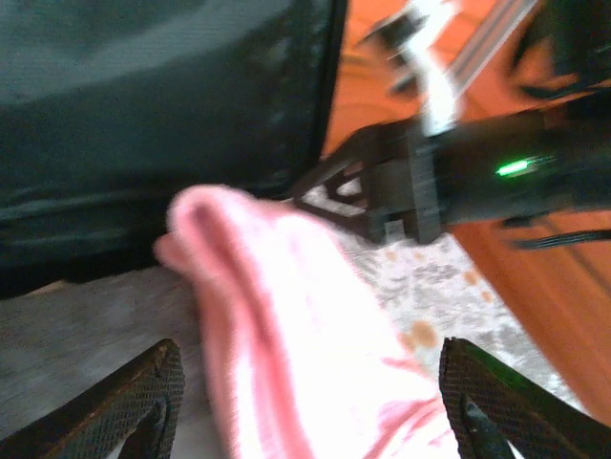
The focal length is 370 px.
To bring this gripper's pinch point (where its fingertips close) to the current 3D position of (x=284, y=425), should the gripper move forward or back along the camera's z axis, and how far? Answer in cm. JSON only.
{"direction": "forward", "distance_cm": 10.2}

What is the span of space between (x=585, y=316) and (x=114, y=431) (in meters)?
0.706

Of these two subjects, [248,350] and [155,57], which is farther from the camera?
[155,57]

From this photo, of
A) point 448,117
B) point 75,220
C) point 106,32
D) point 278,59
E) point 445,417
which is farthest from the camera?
point 278,59

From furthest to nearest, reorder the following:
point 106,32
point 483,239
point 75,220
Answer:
point 483,239 > point 75,220 > point 106,32

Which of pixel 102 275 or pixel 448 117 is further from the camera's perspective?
pixel 102 275

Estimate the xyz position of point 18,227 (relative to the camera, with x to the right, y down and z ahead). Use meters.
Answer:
(-0.228, -0.001, 0.292)

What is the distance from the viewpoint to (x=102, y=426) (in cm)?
6.1

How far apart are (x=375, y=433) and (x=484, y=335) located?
0.410m

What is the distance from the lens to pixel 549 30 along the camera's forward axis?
0.161 meters

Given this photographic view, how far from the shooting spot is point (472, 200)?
7.59 inches

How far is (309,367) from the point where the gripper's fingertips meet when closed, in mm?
121

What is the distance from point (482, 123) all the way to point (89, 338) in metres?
0.264

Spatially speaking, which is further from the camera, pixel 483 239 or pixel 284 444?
pixel 483 239

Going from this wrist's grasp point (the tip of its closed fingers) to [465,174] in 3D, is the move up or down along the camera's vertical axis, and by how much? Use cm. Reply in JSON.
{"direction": "up", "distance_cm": 6.1}

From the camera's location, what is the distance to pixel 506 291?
0.675 meters

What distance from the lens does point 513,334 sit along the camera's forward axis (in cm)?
59.4

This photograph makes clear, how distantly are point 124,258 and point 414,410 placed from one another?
0.273 m

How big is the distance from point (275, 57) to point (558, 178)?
0.877 ft

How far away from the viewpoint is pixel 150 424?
0.268 feet

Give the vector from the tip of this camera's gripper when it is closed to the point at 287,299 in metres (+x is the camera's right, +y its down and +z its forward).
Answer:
(-0.012, 0.008, 0.120)

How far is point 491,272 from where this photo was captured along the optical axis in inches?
27.30

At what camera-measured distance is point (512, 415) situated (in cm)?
6.3

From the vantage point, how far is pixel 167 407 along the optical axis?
85 millimetres

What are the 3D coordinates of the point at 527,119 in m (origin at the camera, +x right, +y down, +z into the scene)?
(0.109, -0.054, 0.182)

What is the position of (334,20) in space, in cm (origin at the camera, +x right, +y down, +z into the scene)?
(2.7, -19.4, 34.5)

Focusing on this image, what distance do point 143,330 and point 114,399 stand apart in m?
0.202
